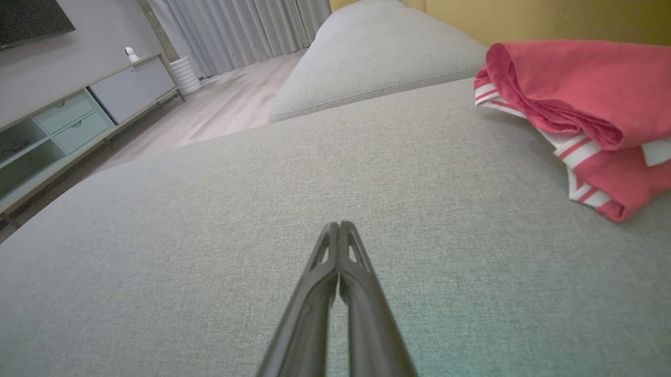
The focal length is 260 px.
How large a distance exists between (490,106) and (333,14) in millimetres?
2224

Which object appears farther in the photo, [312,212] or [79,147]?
[79,147]

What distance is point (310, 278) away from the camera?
0.08m

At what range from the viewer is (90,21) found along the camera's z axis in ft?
6.89

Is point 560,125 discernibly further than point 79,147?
No

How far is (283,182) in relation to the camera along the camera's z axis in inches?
10.50

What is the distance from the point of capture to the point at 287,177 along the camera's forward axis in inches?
10.65

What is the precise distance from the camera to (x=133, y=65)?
2209mm

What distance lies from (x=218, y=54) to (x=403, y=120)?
414.8 centimetres

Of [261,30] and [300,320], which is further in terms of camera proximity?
[261,30]

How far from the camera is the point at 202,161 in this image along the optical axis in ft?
1.23

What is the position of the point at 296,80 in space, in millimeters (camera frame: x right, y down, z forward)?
(-104, -348, 692)

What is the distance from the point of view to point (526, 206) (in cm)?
17.7

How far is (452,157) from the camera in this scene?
23.1 centimetres

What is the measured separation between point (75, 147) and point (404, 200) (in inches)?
96.56

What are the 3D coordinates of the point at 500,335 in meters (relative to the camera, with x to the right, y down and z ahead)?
(0.086, 0.066, 0.132)

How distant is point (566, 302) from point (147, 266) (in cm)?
31.6
